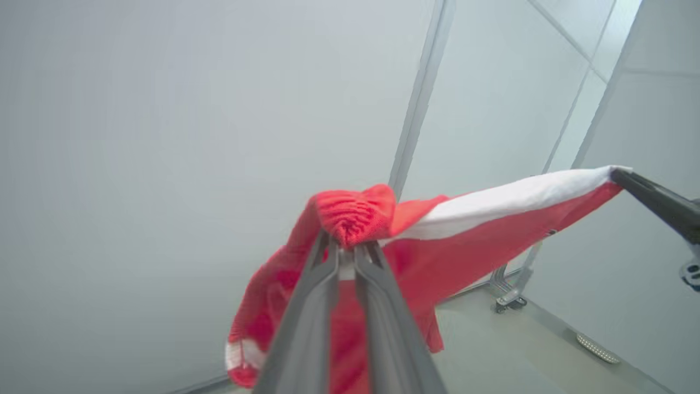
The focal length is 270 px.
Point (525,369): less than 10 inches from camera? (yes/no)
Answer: no
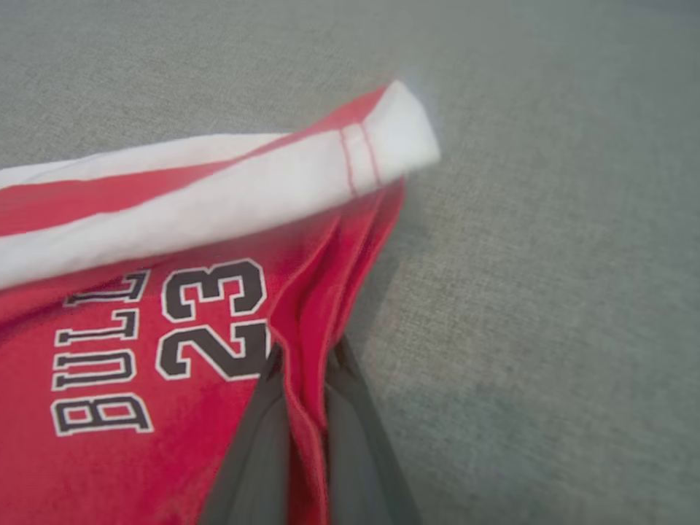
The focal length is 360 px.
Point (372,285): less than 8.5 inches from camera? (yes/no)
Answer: yes
